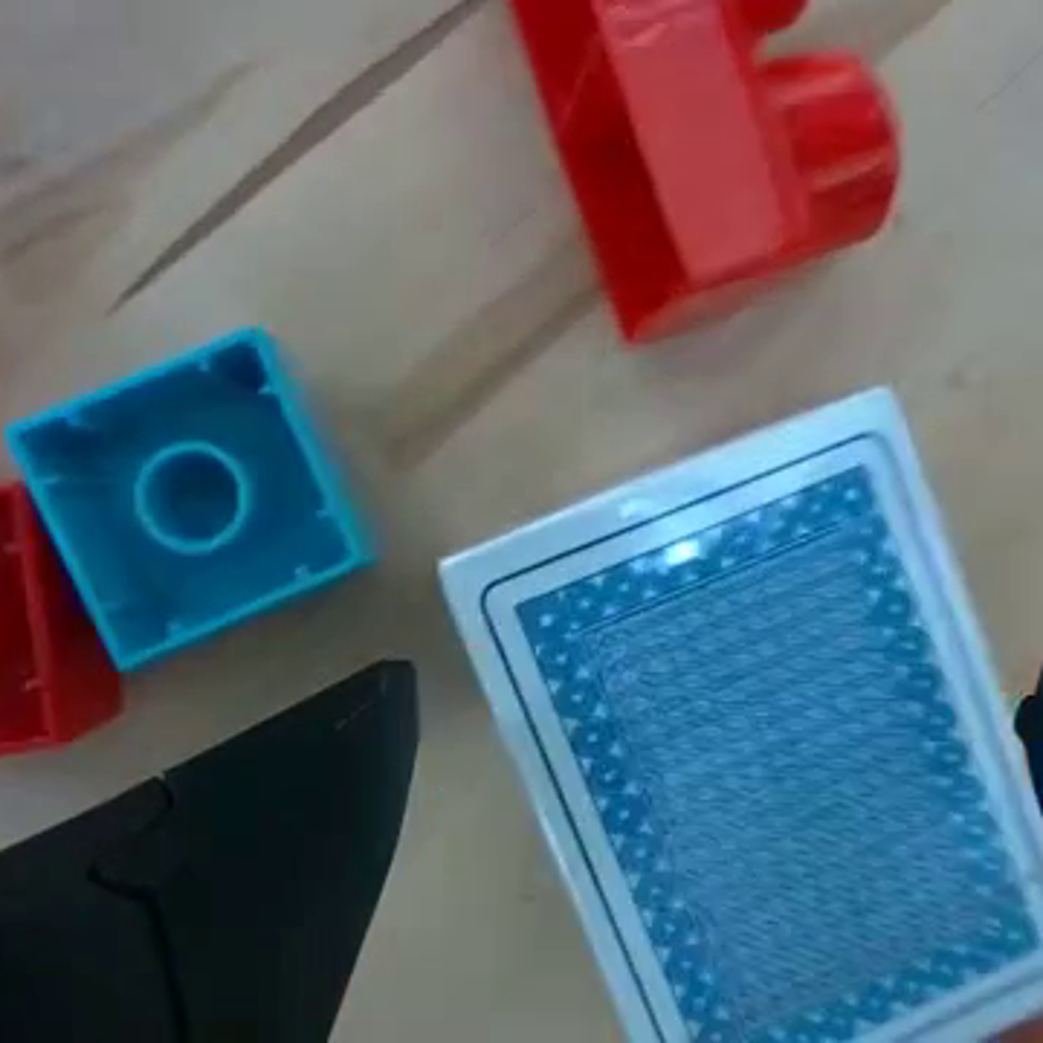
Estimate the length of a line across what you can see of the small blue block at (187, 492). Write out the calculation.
Real size ≈ 3.1 cm
Edge pixels: (135, 373), (243, 617)
Size in pixels = √((243 - 135)² + (617 - 373)²) = 267 px
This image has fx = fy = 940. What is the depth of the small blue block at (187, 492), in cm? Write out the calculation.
Distance = focal length × real size / size in pixels = 940 × 3.1 / 267 = 10.9 cm
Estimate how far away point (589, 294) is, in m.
0.139
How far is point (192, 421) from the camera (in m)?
0.114
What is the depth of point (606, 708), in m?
0.123
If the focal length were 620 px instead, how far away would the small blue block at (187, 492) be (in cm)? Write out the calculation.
Distance = focal length × real size / size in pixels = 620 × 3.1 / 267 = 7.2 cm
